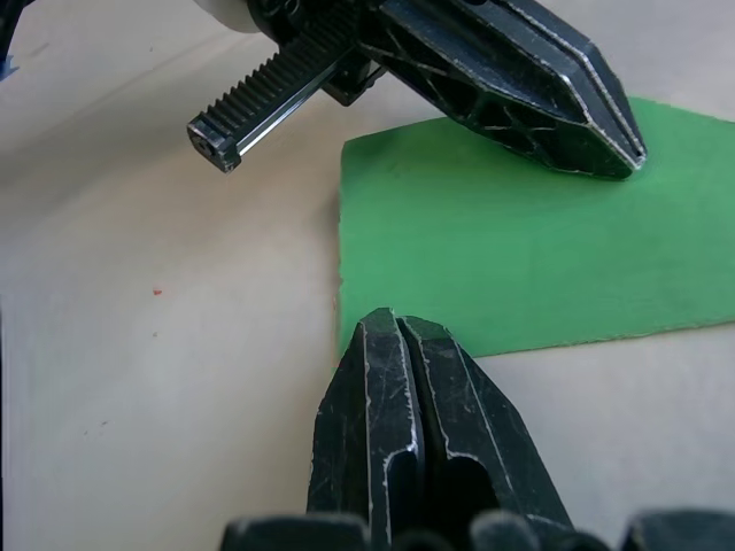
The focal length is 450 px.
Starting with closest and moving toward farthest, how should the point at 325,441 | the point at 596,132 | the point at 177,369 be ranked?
1. the point at 325,441
2. the point at 596,132
3. the point at 177,369

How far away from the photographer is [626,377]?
0.083 meters

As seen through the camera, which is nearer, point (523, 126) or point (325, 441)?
point (325, 441)

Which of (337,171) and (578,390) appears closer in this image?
(578,390)

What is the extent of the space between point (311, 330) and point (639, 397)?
0.071 metres

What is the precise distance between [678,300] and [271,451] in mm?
88

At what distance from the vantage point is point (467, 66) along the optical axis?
0.295ft

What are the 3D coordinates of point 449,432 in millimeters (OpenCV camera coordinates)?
(11, 22, 60)

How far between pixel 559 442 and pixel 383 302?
4.8cm

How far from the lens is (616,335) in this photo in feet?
0.283

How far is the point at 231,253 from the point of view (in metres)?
0.135

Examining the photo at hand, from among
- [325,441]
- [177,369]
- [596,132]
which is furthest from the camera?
[177,369]

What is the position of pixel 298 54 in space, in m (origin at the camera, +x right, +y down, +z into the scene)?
(-0.017, -0.051, 0.105)

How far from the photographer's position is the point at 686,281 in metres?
0.086

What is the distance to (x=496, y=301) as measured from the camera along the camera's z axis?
0.100 m

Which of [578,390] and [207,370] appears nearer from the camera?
[578,390]

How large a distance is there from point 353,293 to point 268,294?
0.028 meters

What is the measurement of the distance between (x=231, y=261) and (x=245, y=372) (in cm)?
3.7

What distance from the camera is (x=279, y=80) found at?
0.104m

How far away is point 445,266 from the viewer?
0.107 m

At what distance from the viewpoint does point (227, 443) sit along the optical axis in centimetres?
10.3

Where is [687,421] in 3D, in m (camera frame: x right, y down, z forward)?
(0.055, 0.026, 0.077)
